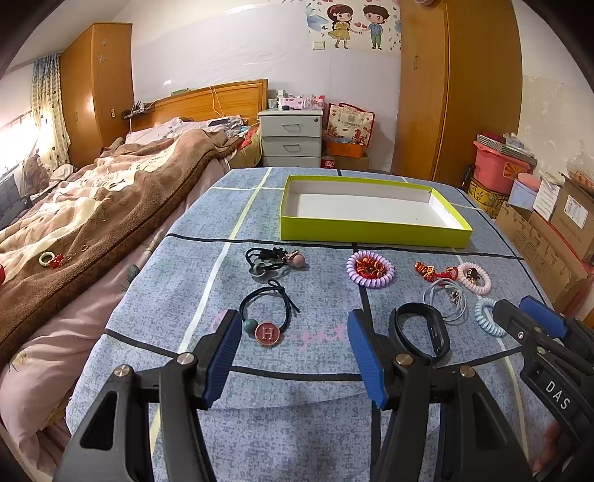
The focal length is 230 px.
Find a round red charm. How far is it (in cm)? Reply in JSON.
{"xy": [267, 333], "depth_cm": 17.4}
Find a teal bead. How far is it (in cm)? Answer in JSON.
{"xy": [250, 323], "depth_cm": 18.0}
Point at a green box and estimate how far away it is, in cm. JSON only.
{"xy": [320, 208], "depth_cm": 34.5}
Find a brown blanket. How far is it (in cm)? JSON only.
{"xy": [100, 215], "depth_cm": 44.3}
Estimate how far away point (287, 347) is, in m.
0.171
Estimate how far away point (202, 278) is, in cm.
22.7
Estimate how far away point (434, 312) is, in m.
0.175
